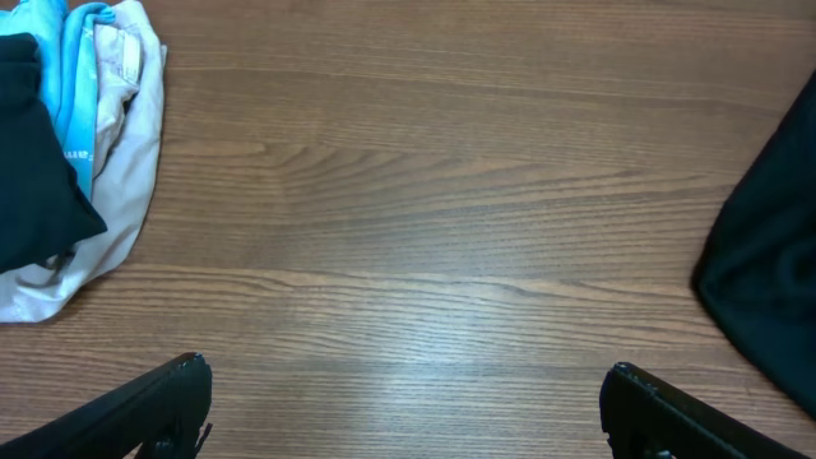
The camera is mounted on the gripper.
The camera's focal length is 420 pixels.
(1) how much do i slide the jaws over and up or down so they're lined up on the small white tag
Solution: left by 0.248m and up by 0.060m
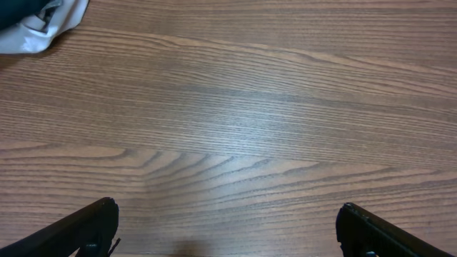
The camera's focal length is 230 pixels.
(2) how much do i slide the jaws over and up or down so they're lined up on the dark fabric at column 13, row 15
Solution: left by 0.224m and up by 0.073m
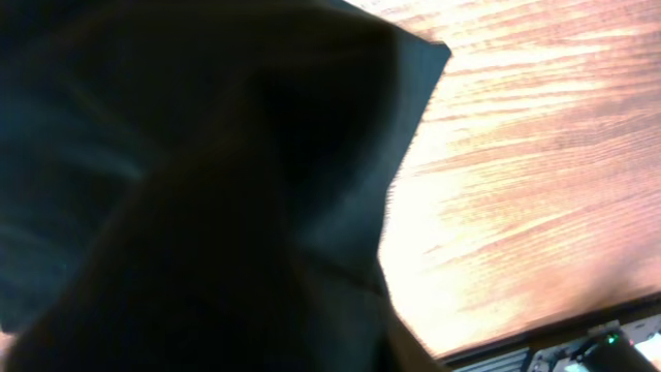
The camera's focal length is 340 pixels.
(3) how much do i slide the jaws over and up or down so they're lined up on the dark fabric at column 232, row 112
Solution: left by 0.054m and up by 0.028m
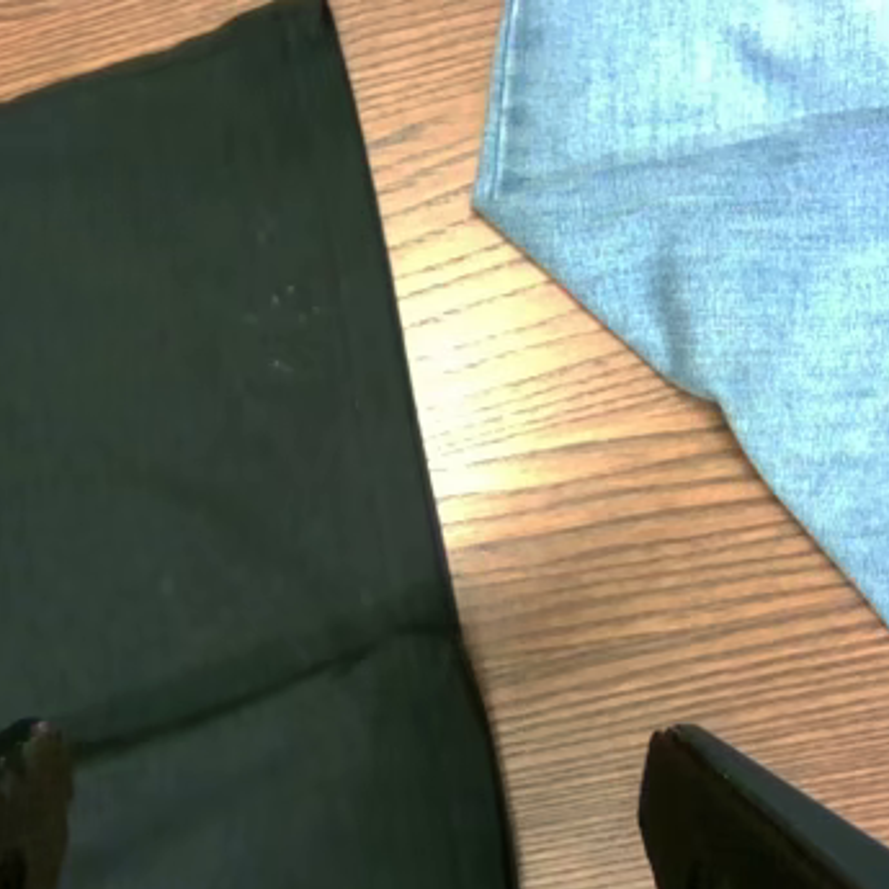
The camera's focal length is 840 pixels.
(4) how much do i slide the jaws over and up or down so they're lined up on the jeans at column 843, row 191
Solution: right by 0.150m and up by 0.040m
